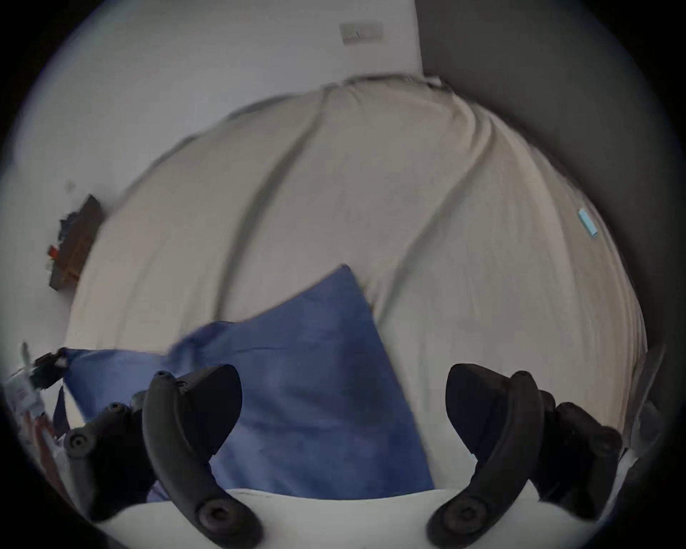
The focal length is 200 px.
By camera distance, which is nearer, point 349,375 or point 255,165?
point 349,375

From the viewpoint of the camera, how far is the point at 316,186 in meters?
0.263

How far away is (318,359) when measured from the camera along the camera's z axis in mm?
143

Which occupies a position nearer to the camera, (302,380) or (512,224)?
(302,380)

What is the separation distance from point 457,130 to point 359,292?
382mm

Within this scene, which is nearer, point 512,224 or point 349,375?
point 349,375

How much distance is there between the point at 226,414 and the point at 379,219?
0.699 feet

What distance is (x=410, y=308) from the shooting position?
16.6cm

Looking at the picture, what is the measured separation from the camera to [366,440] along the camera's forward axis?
0.361 feet

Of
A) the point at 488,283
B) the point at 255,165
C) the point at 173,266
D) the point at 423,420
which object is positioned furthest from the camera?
the point at 255,165

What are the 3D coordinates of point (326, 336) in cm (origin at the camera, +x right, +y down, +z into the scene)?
(-1.2, 4.6, 14.9)

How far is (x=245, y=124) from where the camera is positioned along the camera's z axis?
1.717 feet

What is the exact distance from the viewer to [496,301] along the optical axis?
152 mm

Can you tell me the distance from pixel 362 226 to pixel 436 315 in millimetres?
119

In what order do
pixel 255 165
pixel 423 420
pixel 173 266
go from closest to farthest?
pixel 423 420, pixel 173 266, pixel 255 165

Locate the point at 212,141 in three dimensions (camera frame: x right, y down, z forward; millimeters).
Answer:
(-465, -476, 525)

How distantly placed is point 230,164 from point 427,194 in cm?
41.0

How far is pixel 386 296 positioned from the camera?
6.77 inches

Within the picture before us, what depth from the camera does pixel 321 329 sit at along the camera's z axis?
153 millimetres

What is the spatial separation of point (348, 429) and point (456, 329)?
116 mm

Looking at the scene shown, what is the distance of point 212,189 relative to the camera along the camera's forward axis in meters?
0.329

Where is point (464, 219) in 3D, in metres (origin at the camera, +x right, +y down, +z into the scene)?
(0.136, -0.062, 0.196)
